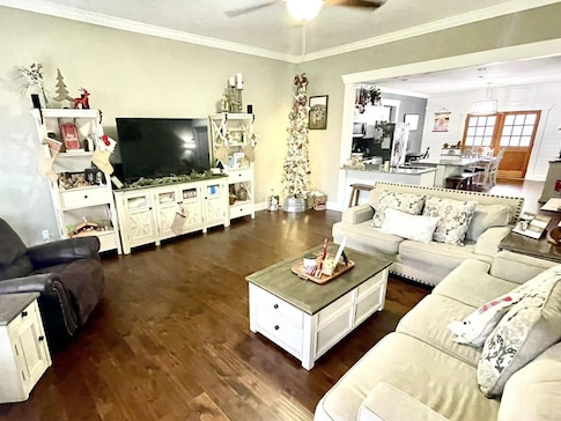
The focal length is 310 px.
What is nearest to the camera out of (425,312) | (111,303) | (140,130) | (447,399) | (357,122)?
(447,399)

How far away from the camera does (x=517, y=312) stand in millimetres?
1333

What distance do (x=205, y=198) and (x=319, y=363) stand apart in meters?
2.94

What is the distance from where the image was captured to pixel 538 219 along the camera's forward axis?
269cm

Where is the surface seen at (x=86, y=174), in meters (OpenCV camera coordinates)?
(-2.29, -0.43, 3.42)

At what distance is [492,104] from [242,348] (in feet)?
28.0

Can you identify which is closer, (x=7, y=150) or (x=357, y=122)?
(x=7, y=150)

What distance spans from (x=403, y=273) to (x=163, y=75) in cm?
379

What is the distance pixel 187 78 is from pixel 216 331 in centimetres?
357

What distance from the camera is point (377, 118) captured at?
27.2ft

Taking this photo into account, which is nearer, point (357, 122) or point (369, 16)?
point (369, 16)

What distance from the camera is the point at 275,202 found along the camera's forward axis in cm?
573

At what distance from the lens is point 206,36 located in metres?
4.30

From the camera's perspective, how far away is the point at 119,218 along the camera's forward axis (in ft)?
11.5

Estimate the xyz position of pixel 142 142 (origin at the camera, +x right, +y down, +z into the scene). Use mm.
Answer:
(-1749, -849, 3765)

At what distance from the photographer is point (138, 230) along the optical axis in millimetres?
3706

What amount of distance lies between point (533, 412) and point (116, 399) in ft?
6.04

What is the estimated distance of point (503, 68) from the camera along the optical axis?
6424mm

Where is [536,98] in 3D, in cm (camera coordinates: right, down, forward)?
(654, -288, 891)

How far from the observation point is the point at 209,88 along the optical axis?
15.2 ft

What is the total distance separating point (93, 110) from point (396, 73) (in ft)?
13.3

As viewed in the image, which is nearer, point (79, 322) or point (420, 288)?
point (79, 322)

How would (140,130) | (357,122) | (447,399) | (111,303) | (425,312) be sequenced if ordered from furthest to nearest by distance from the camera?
(357,122) → (140,130) → (111,303) → (425,312) → (447,399)
